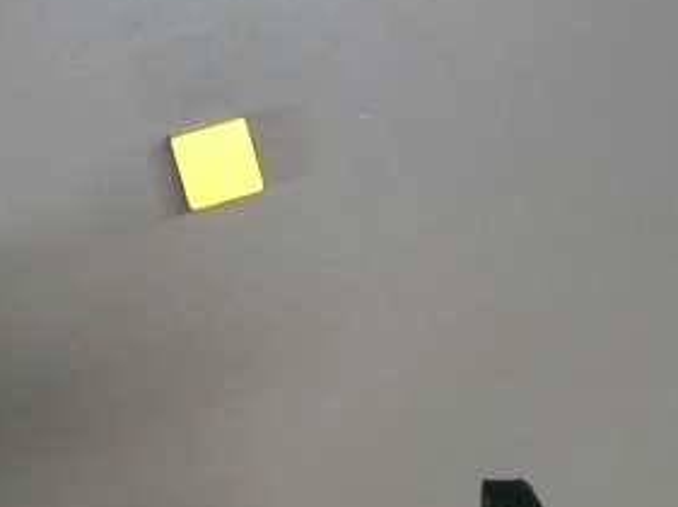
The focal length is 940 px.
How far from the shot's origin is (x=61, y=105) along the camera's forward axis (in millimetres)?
614

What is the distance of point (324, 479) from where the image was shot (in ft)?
2.323

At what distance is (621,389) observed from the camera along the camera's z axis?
73.8 cm

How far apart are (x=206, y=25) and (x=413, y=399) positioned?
31.1 cm

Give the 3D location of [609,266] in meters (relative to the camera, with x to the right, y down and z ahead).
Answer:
(0.199, 0.008, 0.714)

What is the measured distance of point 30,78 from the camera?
0.606 m

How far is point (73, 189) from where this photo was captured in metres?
0.628

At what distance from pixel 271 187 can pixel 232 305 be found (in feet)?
0.291

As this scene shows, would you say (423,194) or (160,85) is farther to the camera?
(423,194)

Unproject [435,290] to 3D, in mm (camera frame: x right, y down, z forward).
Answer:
(69, 26, 693)

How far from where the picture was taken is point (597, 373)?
73.1 cm

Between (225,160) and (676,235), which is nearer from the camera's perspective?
(225,160)

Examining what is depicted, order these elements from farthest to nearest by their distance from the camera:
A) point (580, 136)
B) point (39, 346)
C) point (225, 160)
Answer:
point (580, 136) > point (39, 346) > point (225, 160)

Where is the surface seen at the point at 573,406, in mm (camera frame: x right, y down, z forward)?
(175, 114, 734)

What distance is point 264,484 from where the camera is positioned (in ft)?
2.297

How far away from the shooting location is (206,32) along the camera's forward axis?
622mm

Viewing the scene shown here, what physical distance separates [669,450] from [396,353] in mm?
234

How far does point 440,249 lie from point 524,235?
64 millimetres

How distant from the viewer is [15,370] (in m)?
0.647

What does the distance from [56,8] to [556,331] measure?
0.429 meters

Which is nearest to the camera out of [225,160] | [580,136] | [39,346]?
[225,160]

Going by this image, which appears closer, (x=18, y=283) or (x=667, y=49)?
(x=18, y=283)

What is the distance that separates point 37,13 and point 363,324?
12.42 inches
